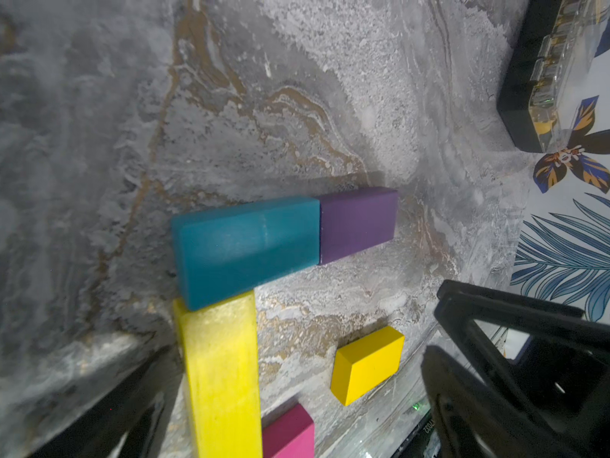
camera to the point at (161, 232) distance pls
Answer:
9.1 cm
I need to know: is the point at (570, 285) nearer the camera than the point at (336, 237) is? True or false?
Answer:
false
depth of the point at (182, 174)
Answer:
9.1 cm
What's the straight distance from the point at (161, 232) over to the point at (570, 285)?
Answer:
59.7 cm
Given 6 cm, is the point at (346, 132) nearer the camera than that? True or false?
Answer:
false
The point at (358, 144) is less than 10 cm from camera, true? True or false?
Answer:
false
From where this photo was taken, how far away is the point at (145, 366)?
Answer:
8.1 cm
If you stretched a string from the point at (346, 132) straight to the point at (358, 144), how long would it be?
Answer:
1.2 cm
